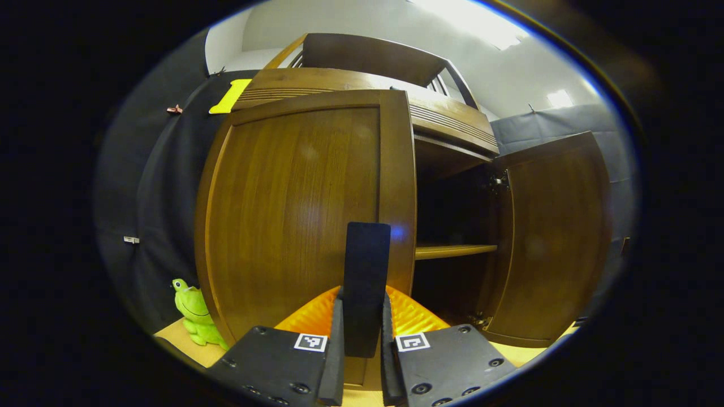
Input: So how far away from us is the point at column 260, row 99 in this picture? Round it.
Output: 9 in
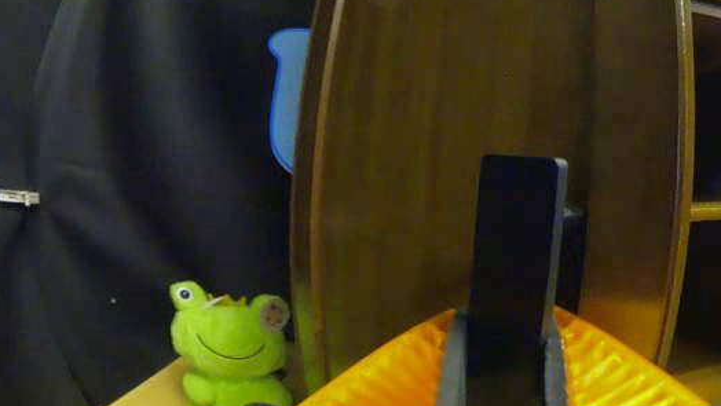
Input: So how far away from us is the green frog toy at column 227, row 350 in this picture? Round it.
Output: 19 in
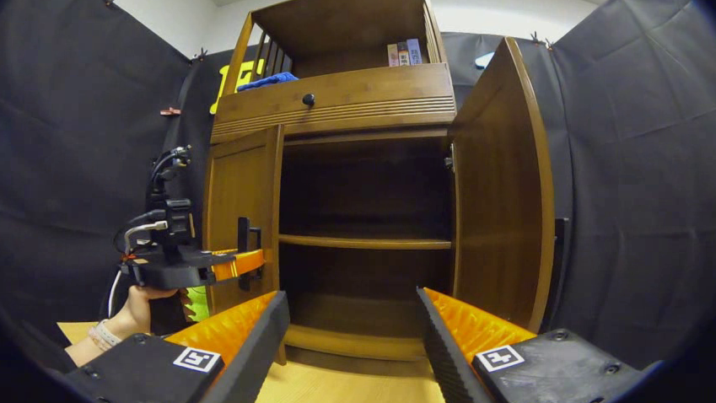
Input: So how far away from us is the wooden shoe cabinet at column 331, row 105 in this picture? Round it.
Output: 20 in
